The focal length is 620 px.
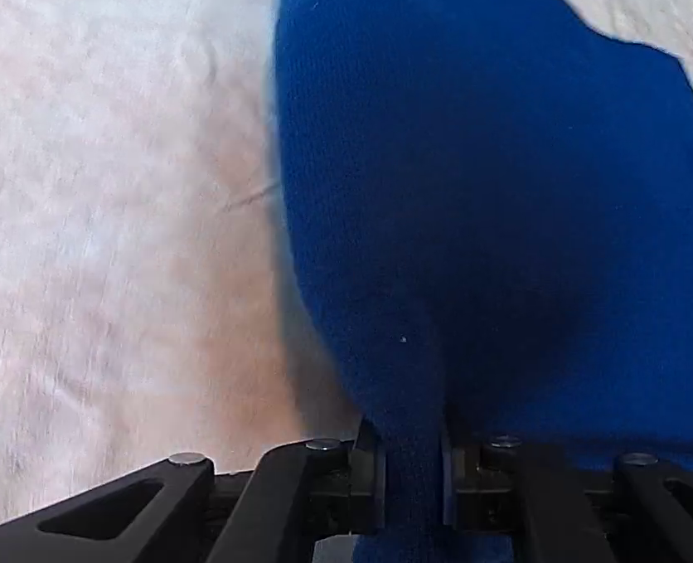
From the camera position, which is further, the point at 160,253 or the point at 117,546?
the point at 160,253

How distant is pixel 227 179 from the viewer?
0.630 ft

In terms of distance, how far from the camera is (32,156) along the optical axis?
0.166 meters

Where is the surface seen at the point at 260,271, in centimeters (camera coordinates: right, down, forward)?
(-2.6, -0.3, 18.4)

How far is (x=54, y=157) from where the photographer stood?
169 millimetres

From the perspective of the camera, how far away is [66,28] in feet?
0.616

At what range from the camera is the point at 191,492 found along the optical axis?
3.49 inches

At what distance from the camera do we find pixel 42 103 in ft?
0.571

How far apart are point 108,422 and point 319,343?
0.066 meters

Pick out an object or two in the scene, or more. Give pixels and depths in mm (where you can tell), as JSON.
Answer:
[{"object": "small blue knitted garment", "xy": [470, 146]}, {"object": "pink bedspread", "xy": [6, 88], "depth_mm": 170}]

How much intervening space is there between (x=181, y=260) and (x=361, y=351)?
60mm

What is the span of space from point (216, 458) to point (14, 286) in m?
0.071

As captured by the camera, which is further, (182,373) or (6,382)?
(182,373)

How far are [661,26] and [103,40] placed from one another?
0.425m

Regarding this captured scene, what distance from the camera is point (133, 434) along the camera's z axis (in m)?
0.150

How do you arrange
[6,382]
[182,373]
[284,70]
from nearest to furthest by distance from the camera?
1. [6,382]
2. [182,373]
3. [284,70]

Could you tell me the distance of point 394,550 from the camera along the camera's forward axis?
135mm

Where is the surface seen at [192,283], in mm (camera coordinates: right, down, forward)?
(-44, 1, 174)
